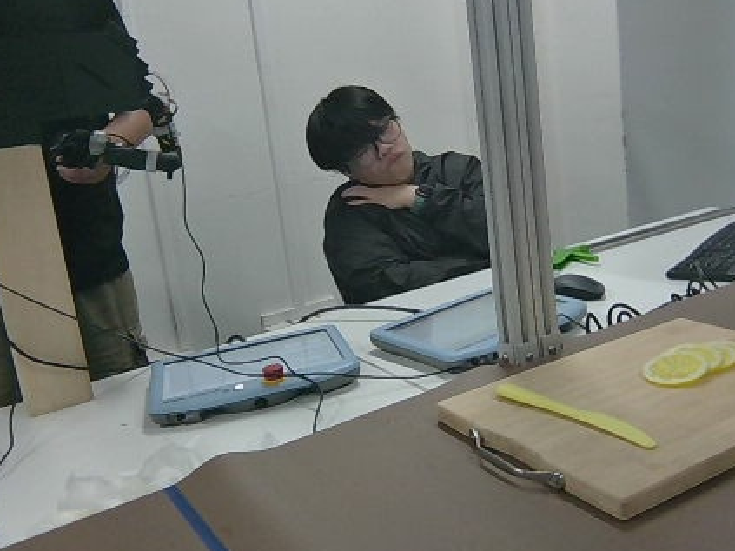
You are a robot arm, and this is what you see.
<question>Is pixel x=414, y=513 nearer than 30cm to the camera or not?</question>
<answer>No</answer>
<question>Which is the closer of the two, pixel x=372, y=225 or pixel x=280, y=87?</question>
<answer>Pixel x=372, y=225</answer>
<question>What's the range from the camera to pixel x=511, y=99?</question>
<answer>~80cm</answer>
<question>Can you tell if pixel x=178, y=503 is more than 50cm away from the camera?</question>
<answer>Yes</answer>
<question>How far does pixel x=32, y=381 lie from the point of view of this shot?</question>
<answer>~122cm</answer>
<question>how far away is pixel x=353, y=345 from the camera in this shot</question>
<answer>~133cm</answer>
